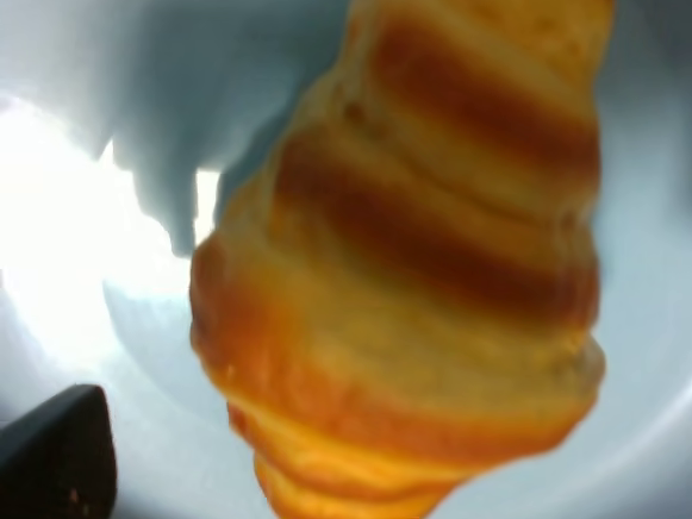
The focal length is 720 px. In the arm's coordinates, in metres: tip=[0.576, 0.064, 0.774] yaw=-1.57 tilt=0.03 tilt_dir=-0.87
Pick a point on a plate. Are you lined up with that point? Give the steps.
Plate: pixel (151, 80)
Where the gripper would land: (396, 317)
Offset right in the picture ≈ -0.047 m
Offset up in the picture ≈ 0.053 m
Picture right, in the arm's axes = (cos(yaw), sin(yaw)) = (cos(-1.57), sin(-1.57)) = (0.001, -1.000)
Picture up, in the arm's axes = (-sin(yaw), cos(yaw)) = (1.000, 0.001)
Move = offset right × picture right + offset up × picture up = -0.047 × (0.001, -1.000) + 0.053 × (1.000, 0.001) = (0.053, 0.047) m
New position = tip + move = (0.576, 0.064) + (0.053, 0.047) = (0.629, 0.111) m
Length of the move = √(0.053² + 0.047²) = 0.071 m
Lined up (within 0.02 m)? 0.071 ≥ 0.02, so no
